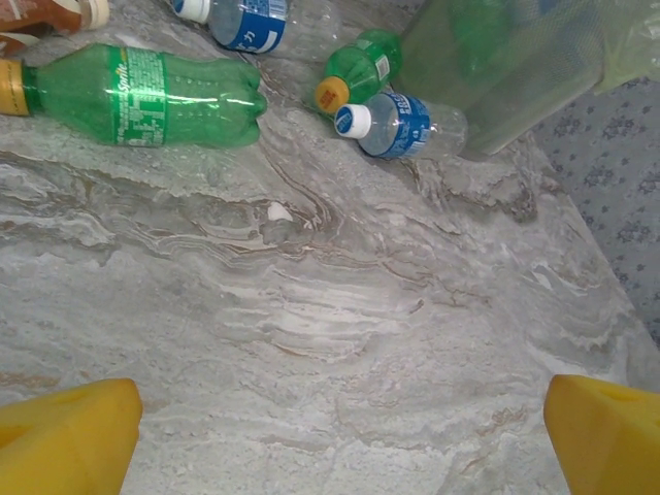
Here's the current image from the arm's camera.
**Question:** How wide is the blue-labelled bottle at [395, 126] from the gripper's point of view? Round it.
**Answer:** Approx. 2 inches.

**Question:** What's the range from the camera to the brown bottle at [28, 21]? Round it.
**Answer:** Approx. 10 inches.

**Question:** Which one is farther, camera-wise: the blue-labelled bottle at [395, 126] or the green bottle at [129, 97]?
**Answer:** The blue-labelled bottle.

